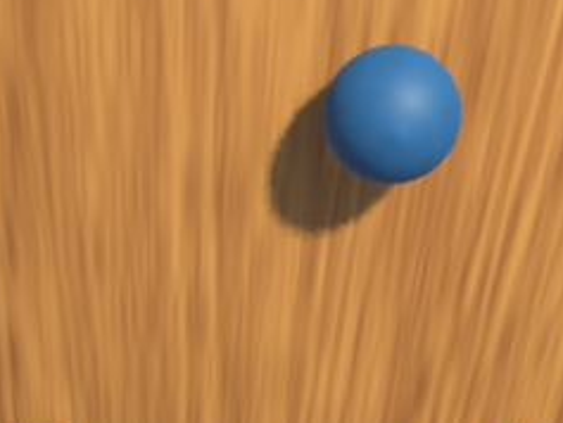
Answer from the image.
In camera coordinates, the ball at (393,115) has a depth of 234 mm.
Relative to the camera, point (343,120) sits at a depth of 242 mm.
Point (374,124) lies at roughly 236 mm from the camera.
